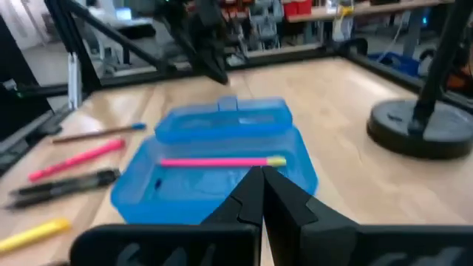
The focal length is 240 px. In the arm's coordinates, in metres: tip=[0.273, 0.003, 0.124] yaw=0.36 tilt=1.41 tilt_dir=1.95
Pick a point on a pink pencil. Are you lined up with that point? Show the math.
Pink pencil: at (204, 163)
Going straight down, the gripper lands: below the picture
Error right in the picture ~ -0.072 m
Error up in the picture ~ 0.184 m
Picture right, in the arm's axes = (cos(yaw), sin(yaw)) = (cos(0.36), sin(0.36)) = (0.936, 0.352)
Picture up, in the arm's axes = (-sin(yaw), cos(yaw)) = (-0.352, 0.936)
Move = error right * picture right + error up * picture up = -0.072 * (0.936, 0.352) + 0.184 * (-0.352, 0.936) = (-0.132, 0.147) m
Goal = tip + move = (0.273, 0.003) + (-0.132, 0.147) = (0.141, 0.150) m
Length of the move = sqrt((-0.132)**2 + 0.147**2) = 0.198 m
Lined up (within 0.02 m)? 0.198 >= 0.02, so no
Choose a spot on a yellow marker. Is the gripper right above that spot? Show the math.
Yellow marker: at (37, 233)
Going straight down, the gripper lands: below the picture
Error right in the picture ~ -0.237 m
Error up in the picture ~ 0.081 m
Picture right, in the arm's axes = (cos(yaw), sin(yaw)) = (cos(0.36), sin(0.36)) = (0.936, 0.352)
Picture up, in the arm's axes = (-sin(yaw), cos(yaw)) = (-0.352, 0.936)
Move = error right * picture right + error up * picture up = -0.237 * (0.936, 0.352) + 0.081 * (-0.352, 0.936) = (-0.250, -0.008) m
Goal = tip + move = (0.273, 0.003) + (-0.250, -0.008) = (0.023, -0.005) m
Length of the move = sqrt((-0.250)**2 + (-0.008)**2) = 0.250 m
Lined up (within 0.02 m)? 0.250 >= 0.02, so no
